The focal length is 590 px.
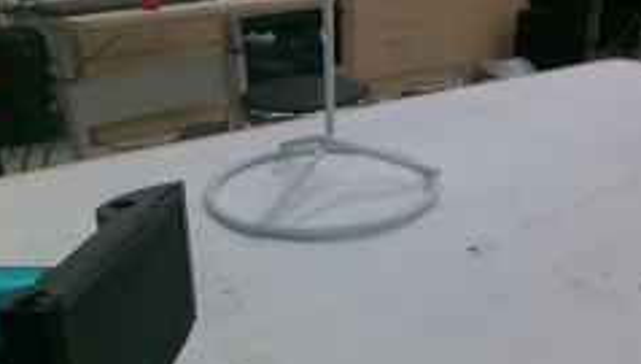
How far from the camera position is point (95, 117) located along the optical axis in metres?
1.852

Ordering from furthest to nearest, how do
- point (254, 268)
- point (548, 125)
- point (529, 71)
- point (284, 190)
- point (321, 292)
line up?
1. point (529, 71)
2. point (548, 125)
3. point (284, 190)
4. point (254, 268)
5. point (321, 292)

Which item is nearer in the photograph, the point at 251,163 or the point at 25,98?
the point at 251,163

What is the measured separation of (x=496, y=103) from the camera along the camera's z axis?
0.524 meters

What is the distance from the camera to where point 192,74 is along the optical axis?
6.690ft

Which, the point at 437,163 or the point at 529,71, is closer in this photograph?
the point at 437,163

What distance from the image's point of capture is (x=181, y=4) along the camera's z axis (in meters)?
1.598

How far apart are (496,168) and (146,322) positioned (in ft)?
1.073

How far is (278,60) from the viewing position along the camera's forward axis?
2.593m

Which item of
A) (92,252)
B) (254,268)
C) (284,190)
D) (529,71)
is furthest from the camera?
(529,71)

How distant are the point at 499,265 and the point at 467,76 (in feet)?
8.329

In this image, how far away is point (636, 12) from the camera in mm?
3326

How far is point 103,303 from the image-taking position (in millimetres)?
69

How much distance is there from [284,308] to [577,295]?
0.402 feet

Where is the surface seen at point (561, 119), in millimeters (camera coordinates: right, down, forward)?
(200, -51, 469)

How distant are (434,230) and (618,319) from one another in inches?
4.04

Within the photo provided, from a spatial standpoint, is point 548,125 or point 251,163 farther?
point 548,125

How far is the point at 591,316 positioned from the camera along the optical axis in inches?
8.72

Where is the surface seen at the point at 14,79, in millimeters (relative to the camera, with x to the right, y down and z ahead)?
(-1222, -411, 2453)

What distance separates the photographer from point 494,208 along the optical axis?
1.042 ft

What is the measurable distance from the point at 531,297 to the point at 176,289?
0.611ft

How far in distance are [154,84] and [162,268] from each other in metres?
1.969

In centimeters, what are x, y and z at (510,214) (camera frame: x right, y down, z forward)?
(10.4, 1.8, 31.2)
